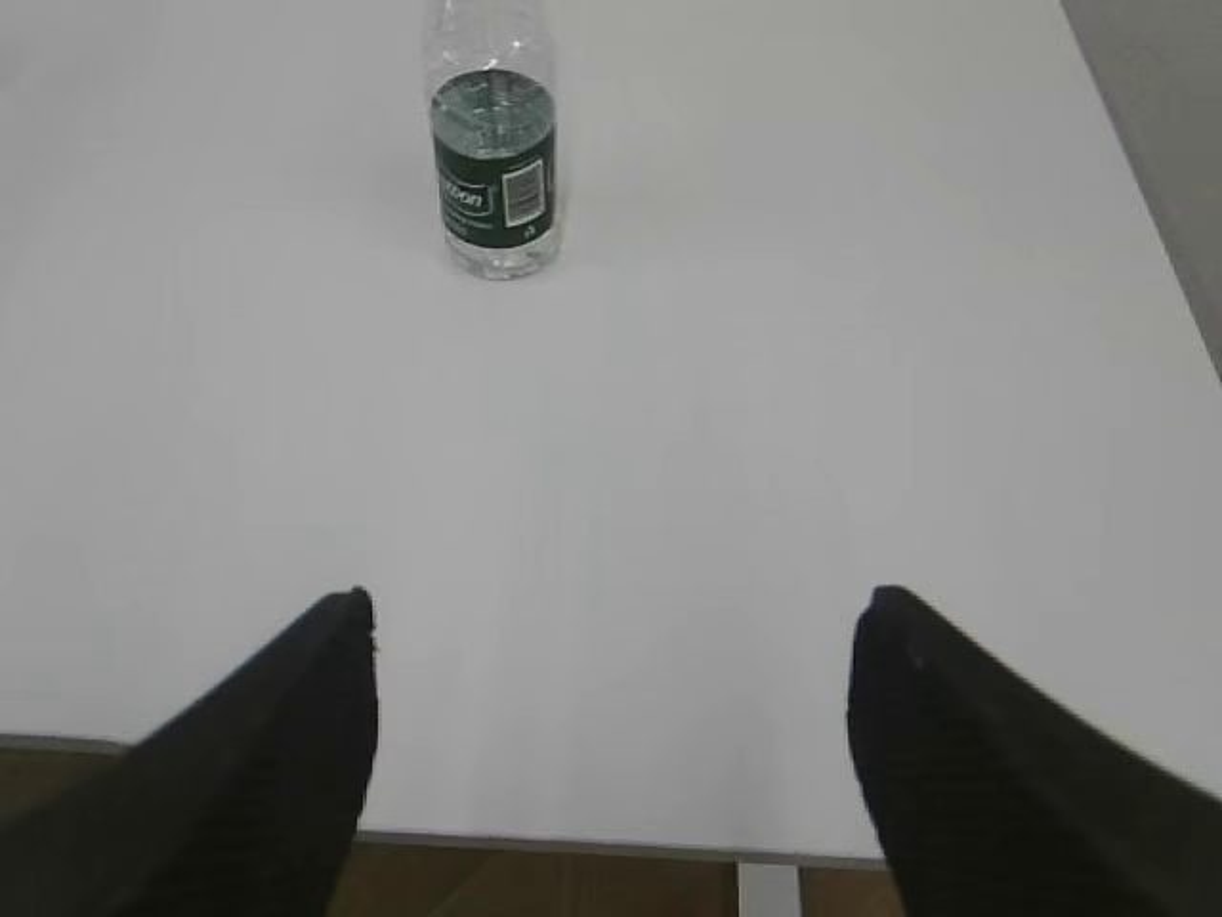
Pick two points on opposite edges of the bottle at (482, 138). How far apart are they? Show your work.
True size ≈ 5.2 cm
Opposite edges: (433, 140), (553, 137)
Apparent size = √((553 − 433)² + (140 − 137)²) = 120 px
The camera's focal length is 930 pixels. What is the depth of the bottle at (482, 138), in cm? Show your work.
Distance from the camera = focal length × true size ÷ apparent size = 930 × 5.2 ÷ 120 = 40.3 cm
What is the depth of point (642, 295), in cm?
45.5
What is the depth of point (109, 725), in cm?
32.9
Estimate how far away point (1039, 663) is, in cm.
35.0
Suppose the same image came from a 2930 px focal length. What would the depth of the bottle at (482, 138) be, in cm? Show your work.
Distance from the camera = focal length × true size ÷ apparent size = 2930 × 5.2 ÷ 120 = 127.0 cm
